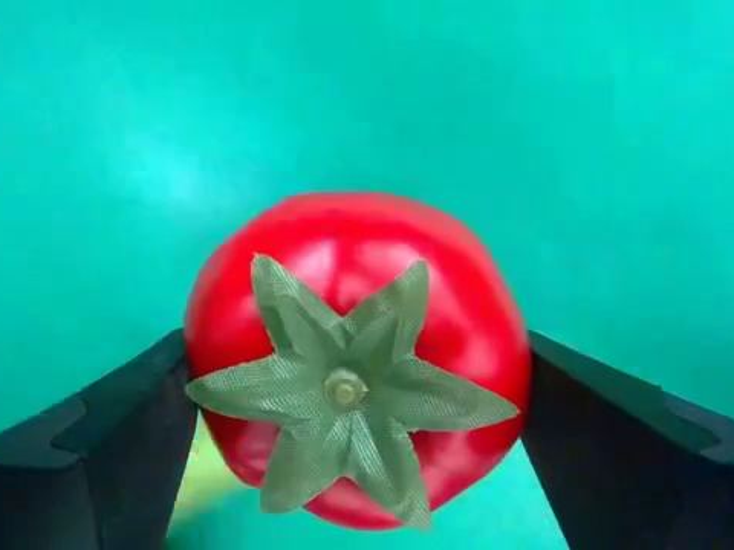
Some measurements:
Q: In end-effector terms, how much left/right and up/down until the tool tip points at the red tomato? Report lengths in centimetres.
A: 0.6 cm to the left / 3.1 cm up
